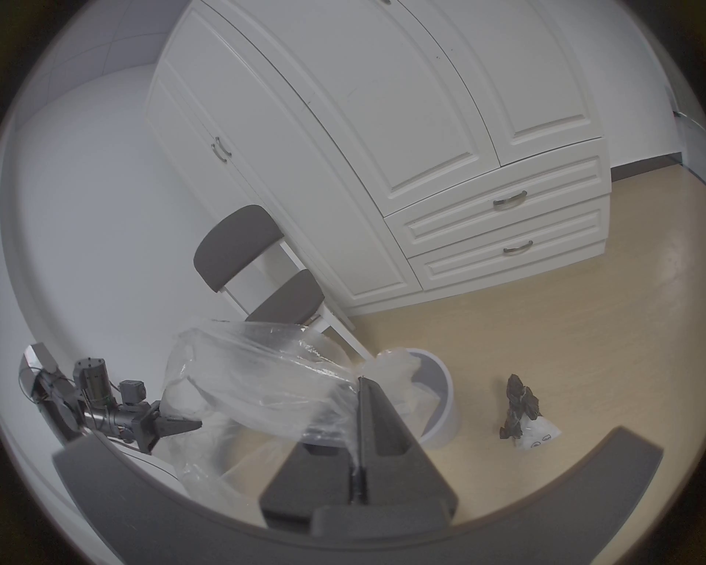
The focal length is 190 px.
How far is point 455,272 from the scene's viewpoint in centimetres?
68.2

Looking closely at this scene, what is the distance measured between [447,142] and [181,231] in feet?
4.52

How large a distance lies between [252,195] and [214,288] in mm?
421

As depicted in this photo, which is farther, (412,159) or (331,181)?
(331,181)

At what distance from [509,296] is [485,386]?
0.35 meters

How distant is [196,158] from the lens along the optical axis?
0.64m

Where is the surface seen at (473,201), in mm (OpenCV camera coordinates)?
(361, -245, 488)

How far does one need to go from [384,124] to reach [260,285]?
1195 mm

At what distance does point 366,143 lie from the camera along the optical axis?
0.48 meters

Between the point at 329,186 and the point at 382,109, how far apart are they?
29.2cm

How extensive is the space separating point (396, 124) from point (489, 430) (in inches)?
33.41

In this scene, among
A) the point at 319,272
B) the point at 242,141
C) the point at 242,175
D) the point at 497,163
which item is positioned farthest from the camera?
the point at 319,272

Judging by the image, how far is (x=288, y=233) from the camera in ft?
2.62

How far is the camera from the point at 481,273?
0.64m

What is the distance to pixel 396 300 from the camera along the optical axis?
89.1 cm

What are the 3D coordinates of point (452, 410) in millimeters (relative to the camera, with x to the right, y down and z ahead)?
(189, 243, 299)

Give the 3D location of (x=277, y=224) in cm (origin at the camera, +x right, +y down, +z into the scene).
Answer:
(-33.1, -25.5, 78.4)

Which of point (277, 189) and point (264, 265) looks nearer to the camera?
point (277, 189)

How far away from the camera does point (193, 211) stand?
0.96 metres

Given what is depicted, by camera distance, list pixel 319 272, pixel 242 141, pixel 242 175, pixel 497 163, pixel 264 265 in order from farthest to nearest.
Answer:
pixel 264 265 → pixel 319 272 → pixel 242 175 → pixel 242 141 → pixel 497 163

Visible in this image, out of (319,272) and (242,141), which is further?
(319,272)

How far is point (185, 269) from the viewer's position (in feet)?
2.88

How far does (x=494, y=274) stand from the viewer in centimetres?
63.2
